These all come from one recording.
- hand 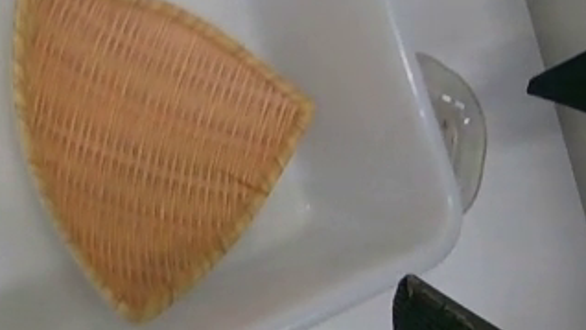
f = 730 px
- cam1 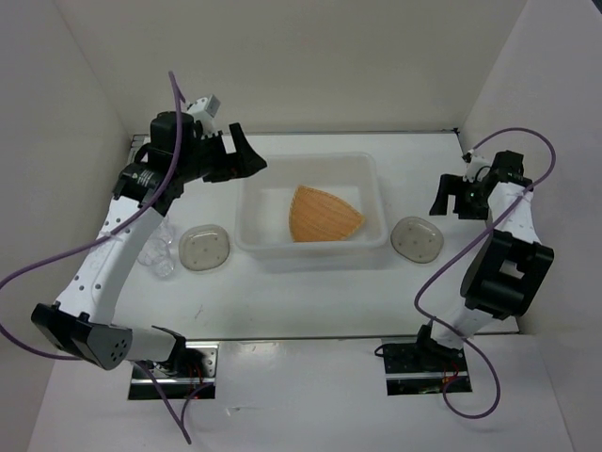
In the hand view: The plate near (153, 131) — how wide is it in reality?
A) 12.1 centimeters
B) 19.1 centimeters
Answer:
B) 19.1 centimeters
